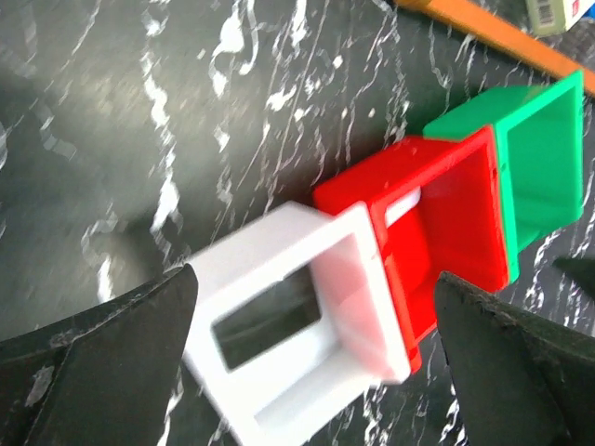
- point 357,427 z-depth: 39.2 centimeters
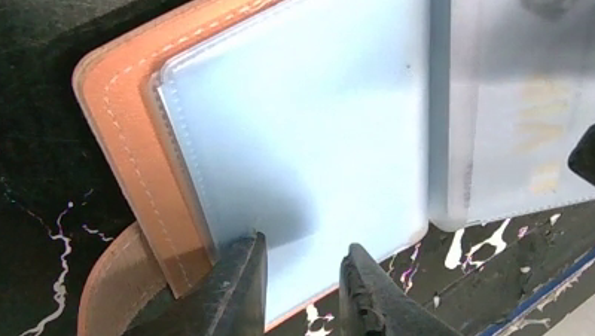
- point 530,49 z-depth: 14.8 centimeters
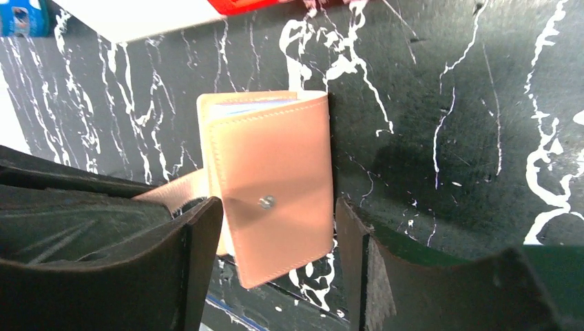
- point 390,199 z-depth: 18.2 centimeters
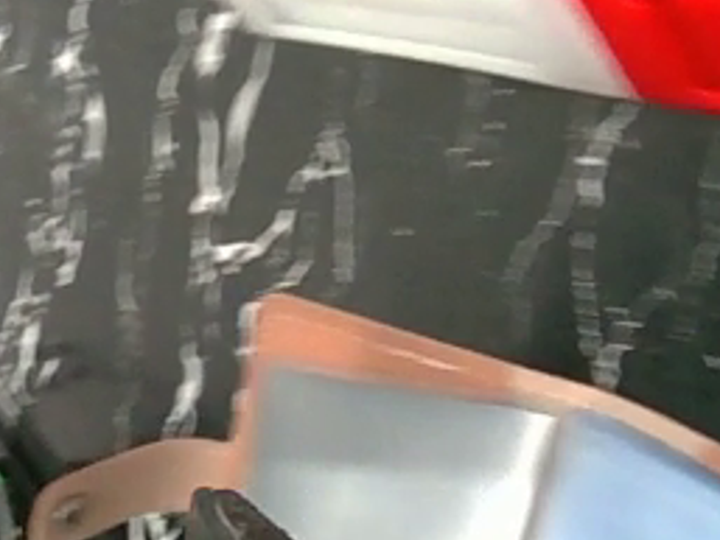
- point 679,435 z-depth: 24.6 centimeters
